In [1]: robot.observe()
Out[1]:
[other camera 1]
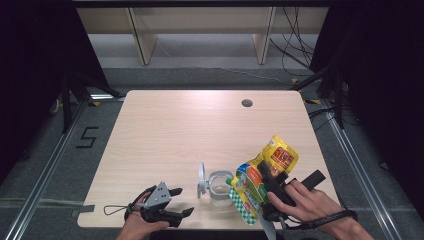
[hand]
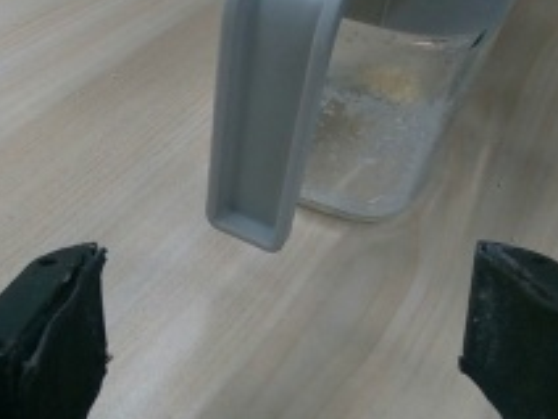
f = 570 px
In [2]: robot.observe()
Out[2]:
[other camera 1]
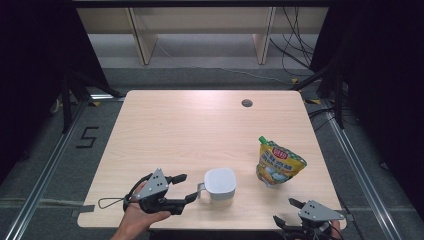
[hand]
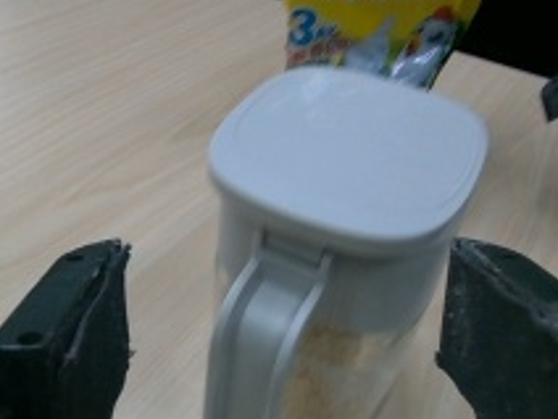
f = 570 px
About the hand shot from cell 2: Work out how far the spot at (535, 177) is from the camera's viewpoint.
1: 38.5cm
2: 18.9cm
1
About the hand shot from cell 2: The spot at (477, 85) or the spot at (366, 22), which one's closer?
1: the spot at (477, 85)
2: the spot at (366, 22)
2
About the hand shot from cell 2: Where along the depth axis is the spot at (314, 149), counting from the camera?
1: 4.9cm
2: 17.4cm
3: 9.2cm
2
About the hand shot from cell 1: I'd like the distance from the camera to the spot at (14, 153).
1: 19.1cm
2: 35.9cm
1
